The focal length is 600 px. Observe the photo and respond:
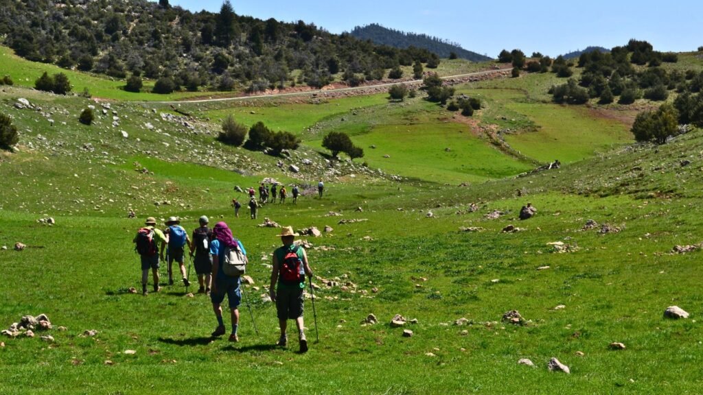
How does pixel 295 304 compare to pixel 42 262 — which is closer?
pixel 295 304

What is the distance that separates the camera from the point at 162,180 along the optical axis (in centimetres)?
6556

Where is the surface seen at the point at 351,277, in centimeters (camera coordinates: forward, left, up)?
(2861, -2, -379)

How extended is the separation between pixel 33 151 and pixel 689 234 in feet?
195

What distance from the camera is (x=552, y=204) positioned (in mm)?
47750

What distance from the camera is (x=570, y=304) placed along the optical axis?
22.3 metres

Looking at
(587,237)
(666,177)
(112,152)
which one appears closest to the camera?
(587,237)

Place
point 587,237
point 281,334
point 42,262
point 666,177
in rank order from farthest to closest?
point 666,177 → point 587,237 → point 42,262 → point 281,334

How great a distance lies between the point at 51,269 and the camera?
88.7ft

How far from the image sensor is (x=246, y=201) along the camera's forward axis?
6562 cm

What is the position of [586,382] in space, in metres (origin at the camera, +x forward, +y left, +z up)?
(13.88, -5.41, -4.25)

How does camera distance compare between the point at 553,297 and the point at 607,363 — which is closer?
the point at 607,363

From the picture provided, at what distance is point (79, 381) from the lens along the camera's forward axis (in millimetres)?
13453

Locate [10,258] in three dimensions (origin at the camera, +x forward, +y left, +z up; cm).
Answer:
(2869, 1620, -292)

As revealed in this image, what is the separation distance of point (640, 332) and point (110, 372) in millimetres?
14526

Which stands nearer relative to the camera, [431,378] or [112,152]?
[431,378]

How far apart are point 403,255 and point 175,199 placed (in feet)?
111

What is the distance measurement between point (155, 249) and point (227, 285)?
23.5 ft

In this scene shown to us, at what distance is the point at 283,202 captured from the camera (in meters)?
67.5

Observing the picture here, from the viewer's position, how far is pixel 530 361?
1562 centimetres

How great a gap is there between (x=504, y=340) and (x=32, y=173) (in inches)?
2044

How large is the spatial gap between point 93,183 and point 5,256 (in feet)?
103

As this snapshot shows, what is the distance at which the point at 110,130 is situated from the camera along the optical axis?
78.2m
